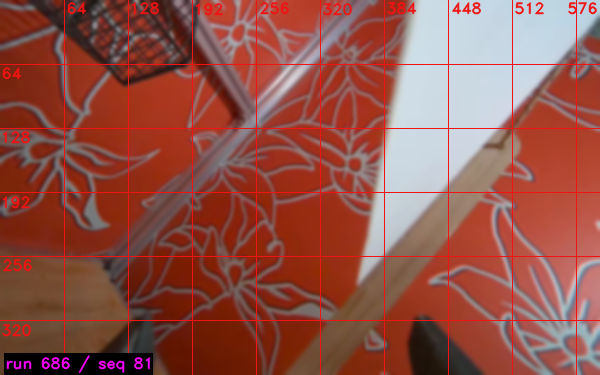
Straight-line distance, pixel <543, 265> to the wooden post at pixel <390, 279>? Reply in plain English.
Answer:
A string stretched from pixel <543, 265> to the wooden post at pixel <390, 279> would measure 412 mm.
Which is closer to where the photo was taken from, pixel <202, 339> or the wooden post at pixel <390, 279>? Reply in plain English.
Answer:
Checking pixel <202, 339> against the wooden post at pixel <390, 279>, the one with less depth is the wooden post at pixel <390, 279>.
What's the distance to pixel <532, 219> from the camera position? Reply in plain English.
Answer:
Seen from the camera, pixel <532, 219> lies at a depth of 563 mm.
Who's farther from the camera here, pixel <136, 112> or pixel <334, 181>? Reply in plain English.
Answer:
Measured from the camera, the farther of pixel <136, 112> and pixel <334, 181> is pixel <334, 181>.
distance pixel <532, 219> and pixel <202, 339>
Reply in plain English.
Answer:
The real-world distance between pixel <532, 219> and pixel <202, 339> is approximately 597 mm.
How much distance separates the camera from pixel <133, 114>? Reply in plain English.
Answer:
By my estimate, pixel <133, 114> is 480 mm from the camera.
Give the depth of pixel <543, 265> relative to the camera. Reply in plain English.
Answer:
The estimated depth of pixel <543, 265> from the camera is 544 mm.
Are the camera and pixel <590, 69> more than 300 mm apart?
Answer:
Yes.
